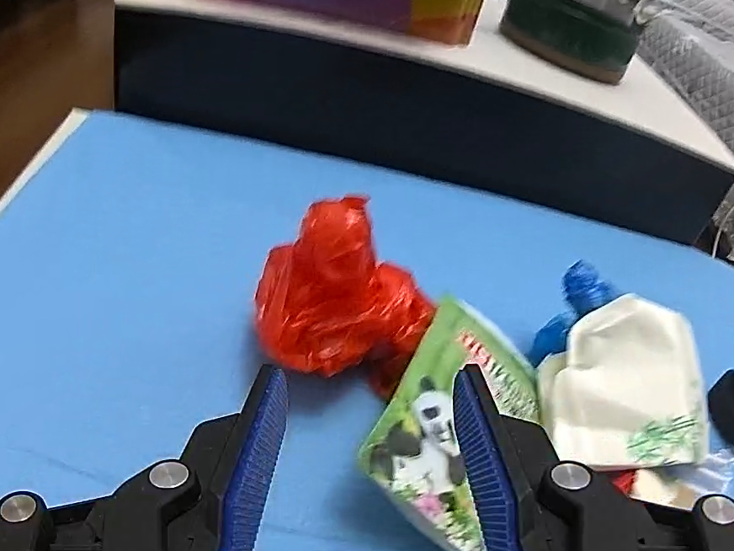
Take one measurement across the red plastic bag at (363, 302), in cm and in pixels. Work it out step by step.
Actual size ≈ 8.1 cm
Edges: (269, 252), (422, 334)
Size in pixels = √((422 - 269)² + (334 - 252)²) = 174 px
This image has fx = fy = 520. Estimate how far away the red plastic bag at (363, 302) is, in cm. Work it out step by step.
Distance from the camera = focal length · actual size / size in pixels = 520 · 8.1 / 174 = 24.2 cm
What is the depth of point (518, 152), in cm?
41.8
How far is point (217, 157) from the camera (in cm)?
38.4
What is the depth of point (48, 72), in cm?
111.2
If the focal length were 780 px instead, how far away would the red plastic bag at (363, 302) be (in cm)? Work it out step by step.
Distance from the camera = focal length · actual size / size in pixels = 780 · 8.1 / 174 = 36.3 cm
